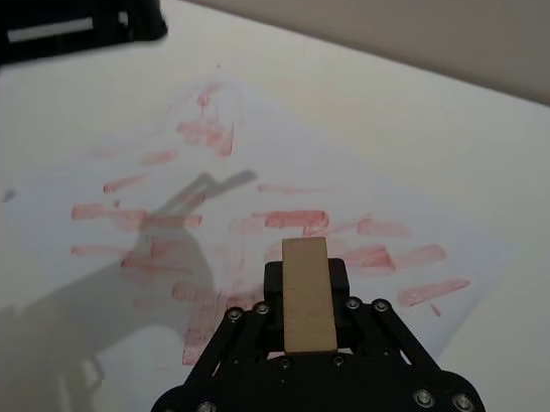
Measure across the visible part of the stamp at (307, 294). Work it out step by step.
Real size ~ 1.7 cm
Edge pixels: (283, 296), (330, 294)
Size in pixels = sqrt((330 - 283)**2 + (296 - 294)**2) = 47 px
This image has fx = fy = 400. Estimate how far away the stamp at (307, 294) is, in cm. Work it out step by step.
Distance from the camera = focal length * real size / size in pixels = 400 * 1.7 / 47 = 14.5 cm
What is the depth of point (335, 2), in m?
0.388
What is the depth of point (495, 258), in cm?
24.2
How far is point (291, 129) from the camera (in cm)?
32.6
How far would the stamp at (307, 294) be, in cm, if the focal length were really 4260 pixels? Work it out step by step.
Distance from the camera = focal length * real size / size in pixels = 4260 * 1.7 / 47 = 154.1 cm
